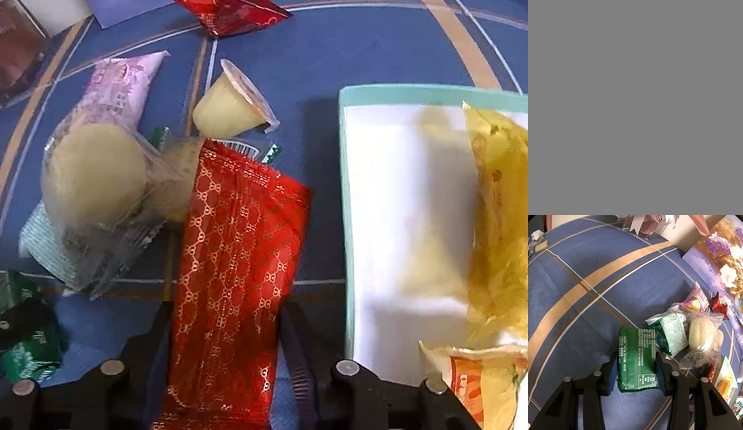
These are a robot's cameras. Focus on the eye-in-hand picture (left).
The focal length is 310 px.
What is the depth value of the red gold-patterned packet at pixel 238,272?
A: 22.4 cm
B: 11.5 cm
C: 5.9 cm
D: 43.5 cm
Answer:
B
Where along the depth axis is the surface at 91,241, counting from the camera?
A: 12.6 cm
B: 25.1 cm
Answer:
A
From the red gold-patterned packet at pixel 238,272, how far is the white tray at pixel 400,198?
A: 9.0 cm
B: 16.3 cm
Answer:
A
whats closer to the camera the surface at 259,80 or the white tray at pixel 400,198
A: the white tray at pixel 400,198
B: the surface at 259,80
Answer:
A
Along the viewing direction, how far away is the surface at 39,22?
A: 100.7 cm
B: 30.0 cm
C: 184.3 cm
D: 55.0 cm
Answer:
B
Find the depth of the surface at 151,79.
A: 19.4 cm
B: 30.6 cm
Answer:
A
